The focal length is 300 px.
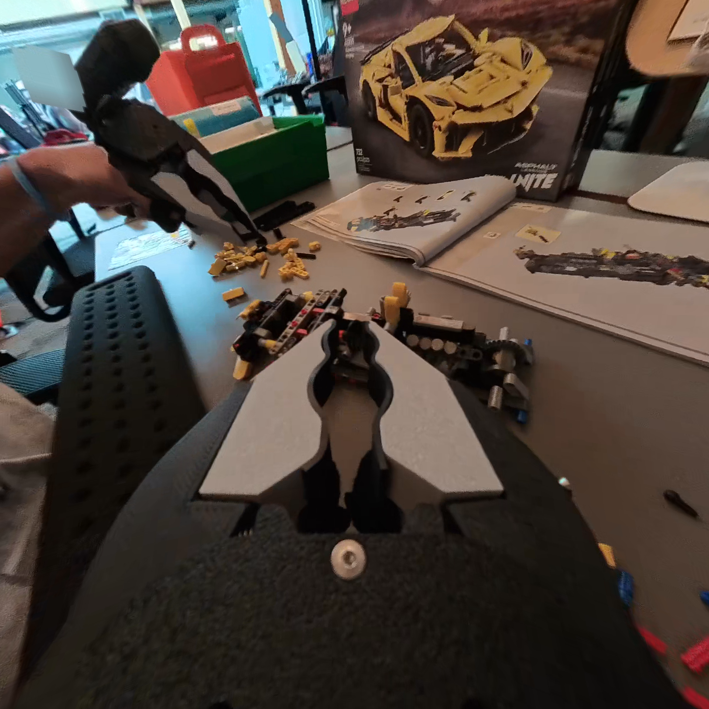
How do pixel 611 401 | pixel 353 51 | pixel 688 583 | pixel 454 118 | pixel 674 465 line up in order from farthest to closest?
pixel 353 51, pixel 454 118, pixel 611 401, pixel 674 465, pixel 688 583

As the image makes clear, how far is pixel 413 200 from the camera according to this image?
1.455 feet

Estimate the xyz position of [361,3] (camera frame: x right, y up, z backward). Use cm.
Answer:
(1.0, 49.8, -42.1)

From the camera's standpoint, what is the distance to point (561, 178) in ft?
1.183

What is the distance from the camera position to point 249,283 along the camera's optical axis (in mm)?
368

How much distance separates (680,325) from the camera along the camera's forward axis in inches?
8.47

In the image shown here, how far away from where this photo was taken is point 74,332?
0.312 metres

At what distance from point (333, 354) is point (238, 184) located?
1.711ft

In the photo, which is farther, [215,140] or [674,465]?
[215,140]

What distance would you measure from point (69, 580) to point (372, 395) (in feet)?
0.583

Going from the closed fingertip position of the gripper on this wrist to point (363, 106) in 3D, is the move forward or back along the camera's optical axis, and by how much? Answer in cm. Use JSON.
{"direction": "forward", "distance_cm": 35.6}

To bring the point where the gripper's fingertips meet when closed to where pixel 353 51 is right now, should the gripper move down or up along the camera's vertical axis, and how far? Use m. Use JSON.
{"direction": "up", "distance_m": 0.462}

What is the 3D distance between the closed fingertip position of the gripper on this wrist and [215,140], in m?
0.695

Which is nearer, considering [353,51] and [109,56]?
[109,56]

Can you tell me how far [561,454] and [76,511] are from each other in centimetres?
28.0

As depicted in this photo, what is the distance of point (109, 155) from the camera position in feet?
0.920

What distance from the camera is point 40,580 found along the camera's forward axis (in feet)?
0.486

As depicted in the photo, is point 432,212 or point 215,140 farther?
point 215,140

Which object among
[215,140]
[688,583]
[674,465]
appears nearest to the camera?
[688,583]

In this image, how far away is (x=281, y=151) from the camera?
52.8cm

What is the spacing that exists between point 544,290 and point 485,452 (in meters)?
0.250

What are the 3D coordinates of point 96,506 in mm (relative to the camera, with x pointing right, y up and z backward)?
(-149, -88, -171)

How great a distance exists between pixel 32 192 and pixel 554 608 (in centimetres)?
48.7

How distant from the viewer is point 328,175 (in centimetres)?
61.6

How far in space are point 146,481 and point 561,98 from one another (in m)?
0.481

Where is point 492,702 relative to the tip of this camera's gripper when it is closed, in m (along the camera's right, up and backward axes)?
(0.018, -0.058, 0.116)

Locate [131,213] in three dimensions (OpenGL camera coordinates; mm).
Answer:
(-261, 165, -348)
